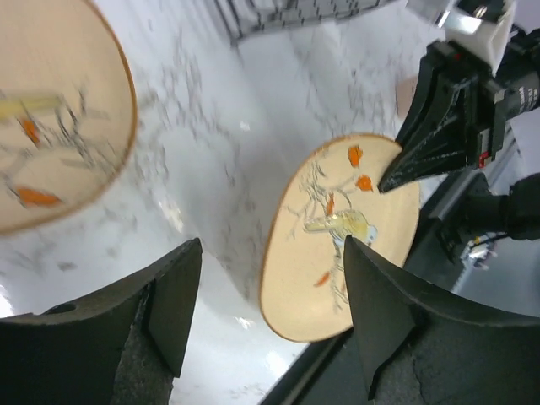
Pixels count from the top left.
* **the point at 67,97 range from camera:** 24.4 cm
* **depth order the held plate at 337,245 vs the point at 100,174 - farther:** the held plate at 337,245
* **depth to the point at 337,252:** 32.0 cm
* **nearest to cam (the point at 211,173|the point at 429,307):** the point at 429,307
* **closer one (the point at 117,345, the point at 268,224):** the point at 117,345
